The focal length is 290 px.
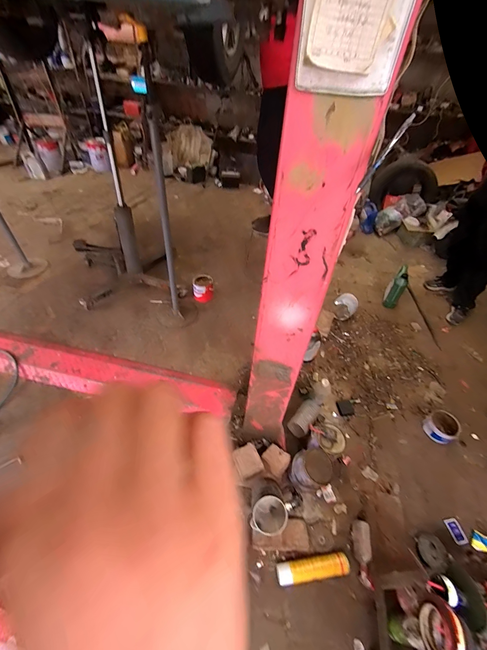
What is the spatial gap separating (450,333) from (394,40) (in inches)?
86.02

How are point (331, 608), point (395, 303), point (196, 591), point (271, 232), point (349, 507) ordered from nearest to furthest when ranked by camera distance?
point (196, 591) < point (271, 232) < point (331, 608) < point (349, 507) < point (395, 303)

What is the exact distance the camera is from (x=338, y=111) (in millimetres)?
509

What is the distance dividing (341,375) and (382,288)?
1.02 m

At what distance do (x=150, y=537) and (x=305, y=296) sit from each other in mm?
762

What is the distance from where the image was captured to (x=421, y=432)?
157.9cm

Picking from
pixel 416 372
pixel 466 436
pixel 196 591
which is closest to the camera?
pixel 196 591

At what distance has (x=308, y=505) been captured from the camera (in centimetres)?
132.7

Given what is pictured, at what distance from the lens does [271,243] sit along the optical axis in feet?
2.37

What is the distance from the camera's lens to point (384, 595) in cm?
105.9

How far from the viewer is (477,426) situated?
161.0cm

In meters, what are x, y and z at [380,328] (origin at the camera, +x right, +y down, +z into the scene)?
(1.022, 0.026, 2.142)

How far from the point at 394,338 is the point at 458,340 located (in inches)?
17.98

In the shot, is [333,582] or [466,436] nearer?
[333,582]

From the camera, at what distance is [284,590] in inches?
43.54

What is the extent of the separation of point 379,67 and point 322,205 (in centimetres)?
23.3

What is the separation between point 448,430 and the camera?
1623 mm

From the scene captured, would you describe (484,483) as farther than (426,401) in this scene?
No

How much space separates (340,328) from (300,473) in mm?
1157

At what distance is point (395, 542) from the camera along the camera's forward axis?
3.958 feet

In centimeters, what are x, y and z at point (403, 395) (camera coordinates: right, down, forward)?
(97.5, 42.9, 174.4)

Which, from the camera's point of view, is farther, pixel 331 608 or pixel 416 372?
pixel 416 372

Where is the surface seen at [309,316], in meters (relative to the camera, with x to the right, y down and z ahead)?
(0.196, -0.026, 0.844)
